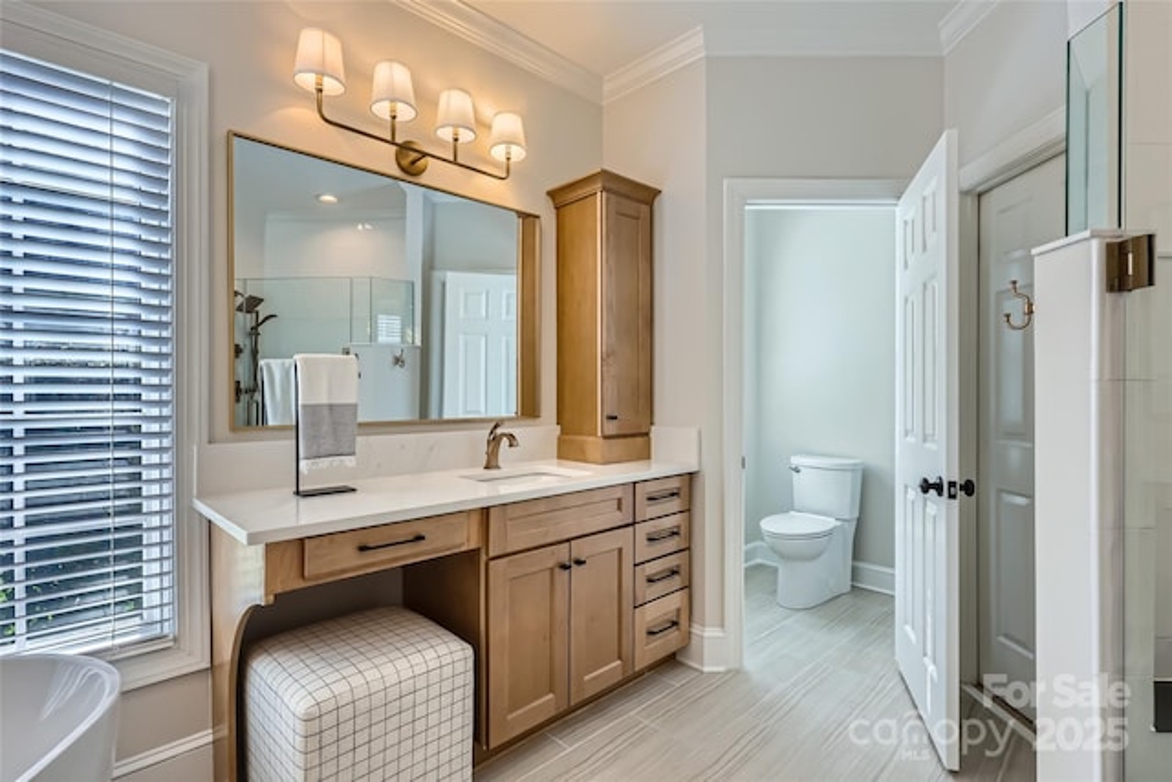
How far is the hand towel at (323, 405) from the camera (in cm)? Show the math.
Edge pixels: (326, 354), (328, 467)
Real size ≈ 35.6 cm
Size in pixels = sqrt((328 - 326)^2 + (467 - 354)^2) = 113 px
Focal length ≈ 570 px
Distance from the camera = focal length * real size / size in pixels = 570 * 35.6 / 113 = 179.6 cm
